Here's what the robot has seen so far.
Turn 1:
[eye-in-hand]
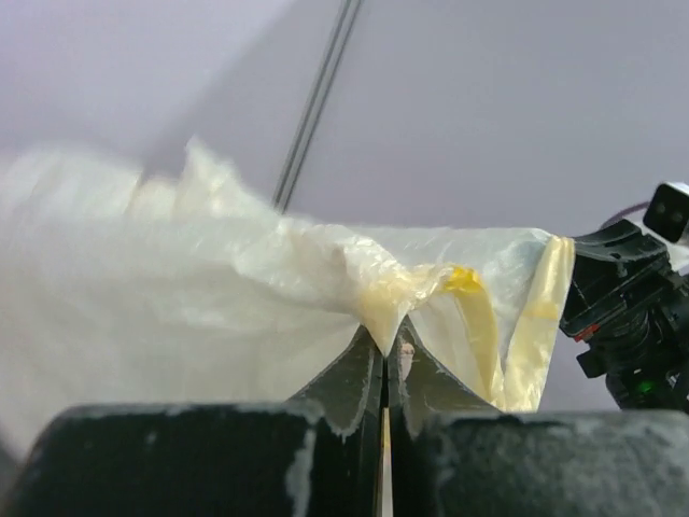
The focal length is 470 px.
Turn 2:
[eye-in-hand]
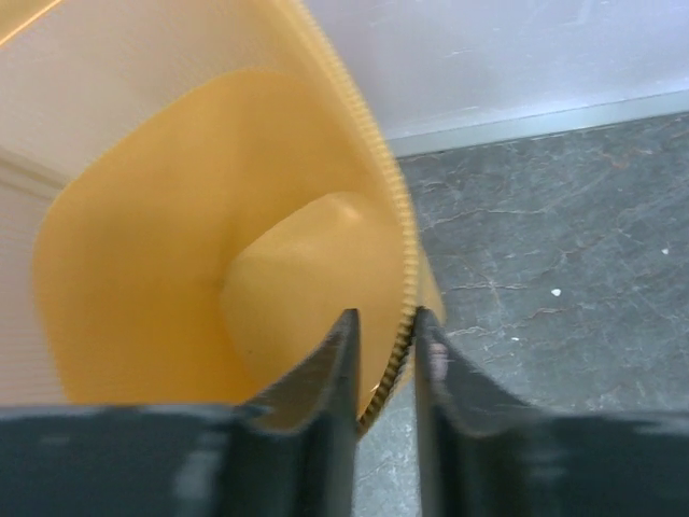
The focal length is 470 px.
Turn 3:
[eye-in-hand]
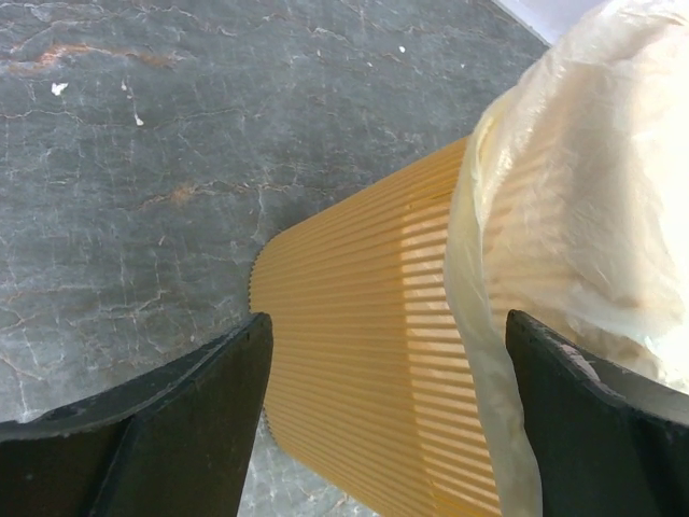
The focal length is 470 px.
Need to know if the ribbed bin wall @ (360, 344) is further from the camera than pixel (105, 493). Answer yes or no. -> Yes.
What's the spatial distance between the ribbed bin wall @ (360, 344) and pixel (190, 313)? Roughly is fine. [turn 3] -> They're about 15 centimetres apart.
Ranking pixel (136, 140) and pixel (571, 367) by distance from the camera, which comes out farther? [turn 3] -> pixel (136, 140)
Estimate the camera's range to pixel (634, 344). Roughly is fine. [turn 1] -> It's about 38 centimetres away.
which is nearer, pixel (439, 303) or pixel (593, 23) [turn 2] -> Pixel (593, 23) is closest.
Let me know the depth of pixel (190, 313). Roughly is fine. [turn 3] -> I'd say 34 centimetres.
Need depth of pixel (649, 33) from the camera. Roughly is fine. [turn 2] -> Around 33 centimetres.
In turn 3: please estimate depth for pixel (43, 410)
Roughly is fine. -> Looks like 29 centimetres.
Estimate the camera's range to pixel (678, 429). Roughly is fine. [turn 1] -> Roughly 3 centimetres.
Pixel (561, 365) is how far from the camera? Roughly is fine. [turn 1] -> About 78 centimetres.
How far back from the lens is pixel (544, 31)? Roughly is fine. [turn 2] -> Approximately 33 centimetres.
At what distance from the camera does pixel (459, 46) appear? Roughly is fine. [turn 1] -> Roughly 81 centimetres from the viewpoint.
